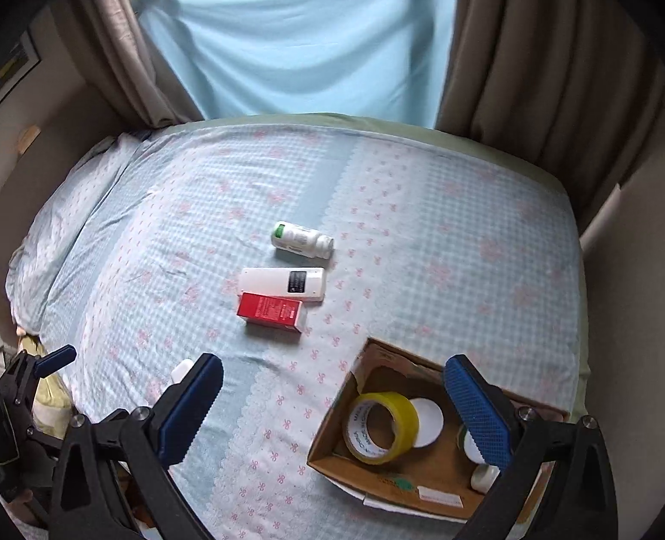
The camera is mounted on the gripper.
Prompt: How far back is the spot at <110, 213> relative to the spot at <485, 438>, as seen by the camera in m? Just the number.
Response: 0.591

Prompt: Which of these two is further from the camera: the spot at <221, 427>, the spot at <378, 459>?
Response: spot at <221, 427>

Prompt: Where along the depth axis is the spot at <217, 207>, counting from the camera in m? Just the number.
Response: 0.559

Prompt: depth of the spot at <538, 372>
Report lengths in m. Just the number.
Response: 0.310

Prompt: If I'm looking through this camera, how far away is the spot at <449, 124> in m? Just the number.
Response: 0.602

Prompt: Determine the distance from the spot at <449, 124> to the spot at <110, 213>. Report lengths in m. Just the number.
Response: 1.117

